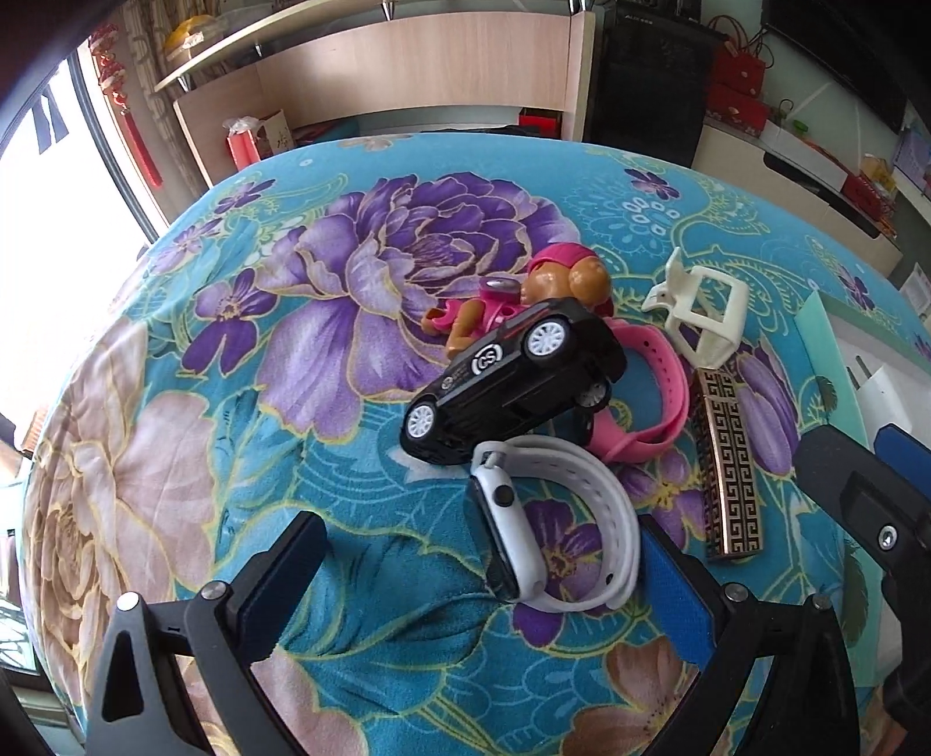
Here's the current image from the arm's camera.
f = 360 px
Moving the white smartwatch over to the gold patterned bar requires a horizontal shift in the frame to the right.
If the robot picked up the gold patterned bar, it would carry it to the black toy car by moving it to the left in the frame.
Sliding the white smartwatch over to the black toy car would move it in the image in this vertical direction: up.
